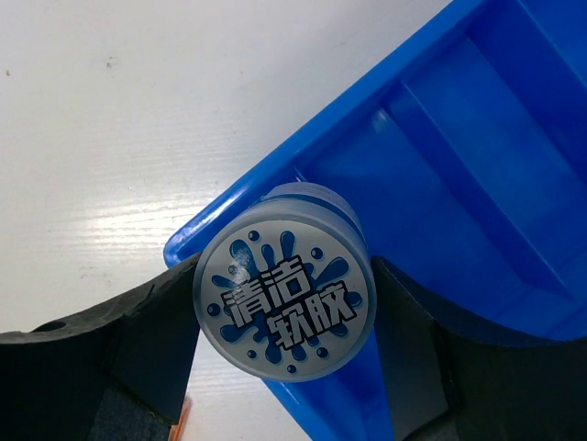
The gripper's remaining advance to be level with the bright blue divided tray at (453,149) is 9 centimetres.
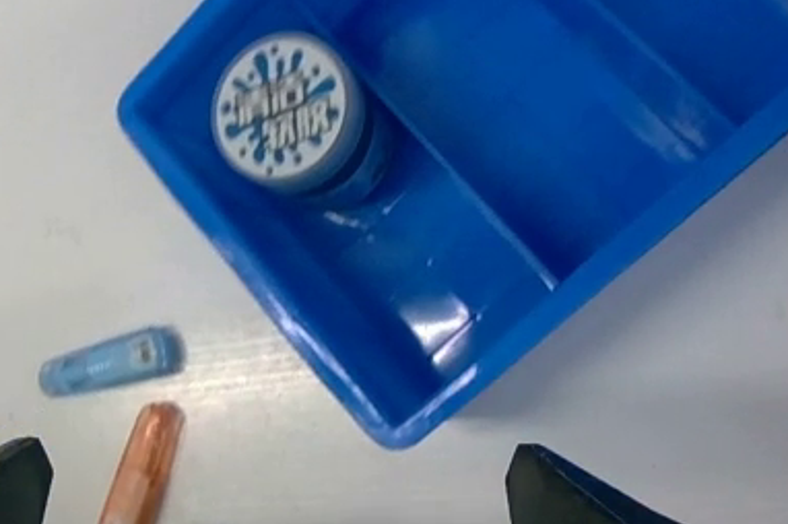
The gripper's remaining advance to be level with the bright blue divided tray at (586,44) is 26 centimetres.
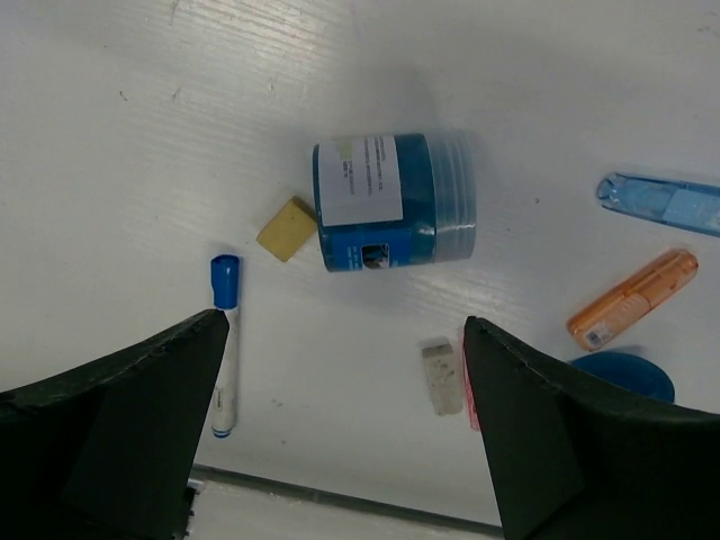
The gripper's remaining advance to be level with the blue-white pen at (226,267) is 8 centimetres.
